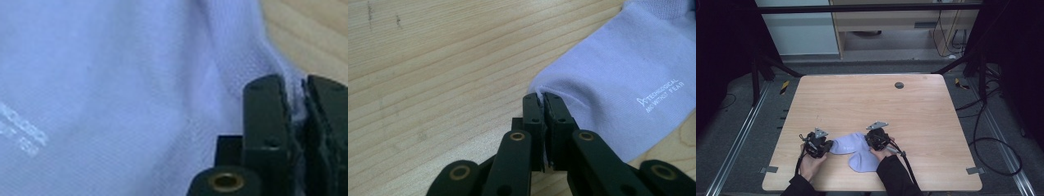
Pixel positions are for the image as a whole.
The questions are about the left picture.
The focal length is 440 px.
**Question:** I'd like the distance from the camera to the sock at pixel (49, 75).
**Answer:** The depth is 4.8 inches.

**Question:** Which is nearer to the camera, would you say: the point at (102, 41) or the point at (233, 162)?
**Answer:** I'd say the point at (233, 162).

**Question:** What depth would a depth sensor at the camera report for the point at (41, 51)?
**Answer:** Close to 5.1 inches.

